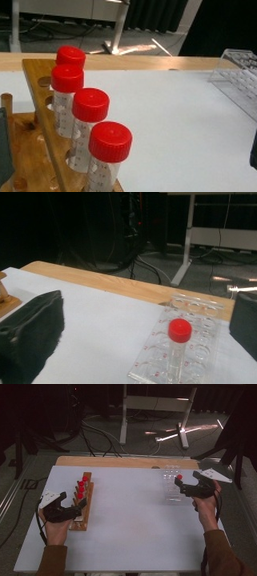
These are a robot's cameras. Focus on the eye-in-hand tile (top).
the point at (138,152) camera range: 300 millimeters
measured depth of the point at (181,26): 2881 millimeters
farther from camera (the point at (122,81) vs the point at (97,165)): the point at (122,81)
farther item, the point at (229,8) vs the point at (210,155): the point at (229,8)
the point at (180,8) depth (from camera): 2630 millimeters
distance the point at (181,26) to the point at (229,8): 1437 millimeters
